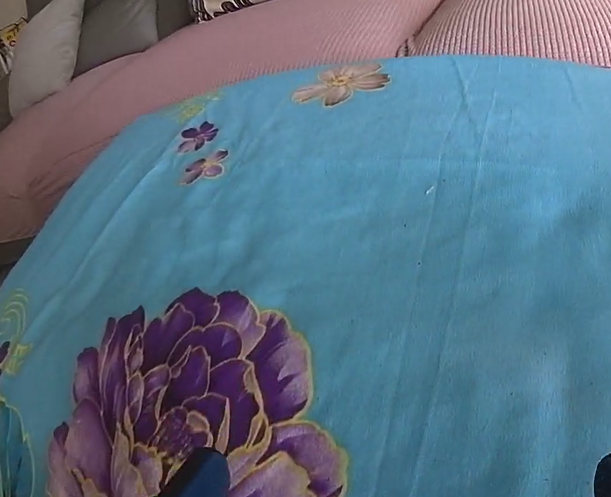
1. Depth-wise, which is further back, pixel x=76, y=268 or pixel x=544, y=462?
Pixel x=76, y=268.
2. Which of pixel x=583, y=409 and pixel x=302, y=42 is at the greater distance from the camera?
Pixel x=302, y=42.
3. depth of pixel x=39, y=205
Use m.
0.788 m.
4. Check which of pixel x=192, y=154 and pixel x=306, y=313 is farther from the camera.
Pixel x=192, y=154.
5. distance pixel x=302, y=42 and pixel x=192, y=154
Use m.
0.270 m.
